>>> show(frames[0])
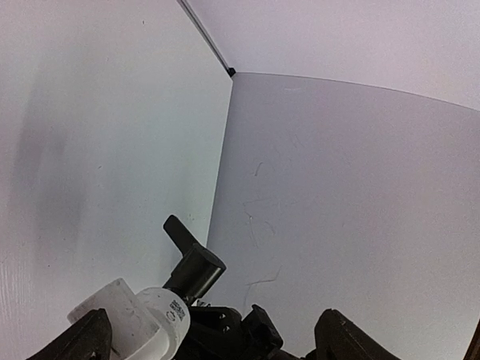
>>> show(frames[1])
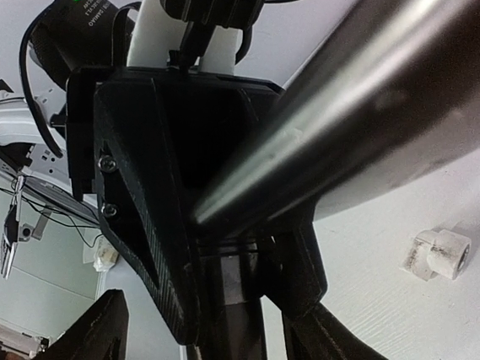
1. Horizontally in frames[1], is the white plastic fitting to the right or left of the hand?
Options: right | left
right
